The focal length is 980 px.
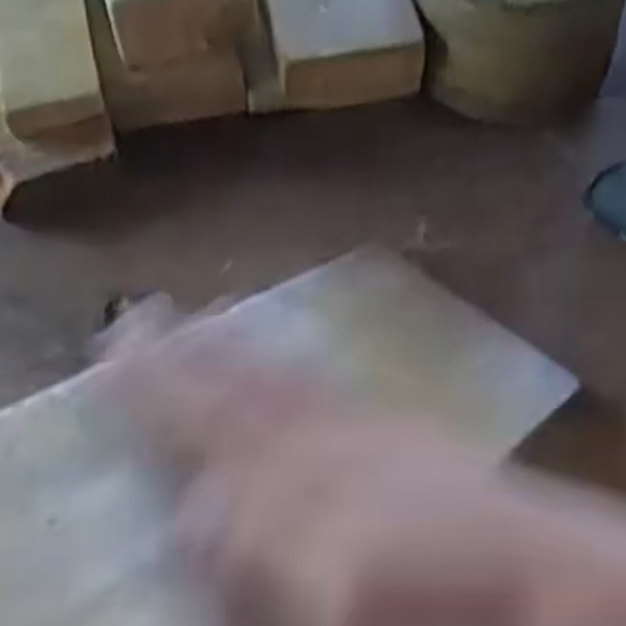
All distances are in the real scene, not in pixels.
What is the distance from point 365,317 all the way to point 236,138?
131 millimetres

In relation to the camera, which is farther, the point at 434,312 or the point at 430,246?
the point at 430,246

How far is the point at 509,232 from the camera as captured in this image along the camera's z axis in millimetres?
442

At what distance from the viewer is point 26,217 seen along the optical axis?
1.426 ft

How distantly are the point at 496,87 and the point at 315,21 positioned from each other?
88 millimetres

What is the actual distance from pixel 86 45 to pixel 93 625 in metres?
0.29

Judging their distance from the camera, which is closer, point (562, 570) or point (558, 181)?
point (562, 570)

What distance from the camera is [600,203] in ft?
1.40

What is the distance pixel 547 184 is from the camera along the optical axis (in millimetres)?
451

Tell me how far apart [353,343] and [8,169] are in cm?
18.0

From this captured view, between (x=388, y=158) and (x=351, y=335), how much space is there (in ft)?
0.42

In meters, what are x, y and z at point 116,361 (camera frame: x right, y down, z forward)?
(-0.061, 0.015, 0.301)

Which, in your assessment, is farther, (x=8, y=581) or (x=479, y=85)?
(x=479, y=85)

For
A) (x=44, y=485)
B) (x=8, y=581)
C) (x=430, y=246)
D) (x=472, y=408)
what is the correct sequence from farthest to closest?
(x=430, y=246) > (x=472, y=408) > (x=44, y=485) > (x=8, y=581)

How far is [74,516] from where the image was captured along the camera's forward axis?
25.0cm

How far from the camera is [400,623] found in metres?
0.23

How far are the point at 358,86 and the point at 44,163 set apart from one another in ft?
0.47

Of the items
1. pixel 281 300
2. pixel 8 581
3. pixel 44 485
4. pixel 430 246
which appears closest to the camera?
pixel 8 581

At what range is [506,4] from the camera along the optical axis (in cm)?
41.9

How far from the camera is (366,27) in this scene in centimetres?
44.4

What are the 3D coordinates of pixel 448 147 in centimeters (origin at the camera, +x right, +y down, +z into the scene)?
(6.3, -7.7, 45.7)

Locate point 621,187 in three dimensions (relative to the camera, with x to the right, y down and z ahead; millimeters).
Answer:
(132, -54, 423)

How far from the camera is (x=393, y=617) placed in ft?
0.75
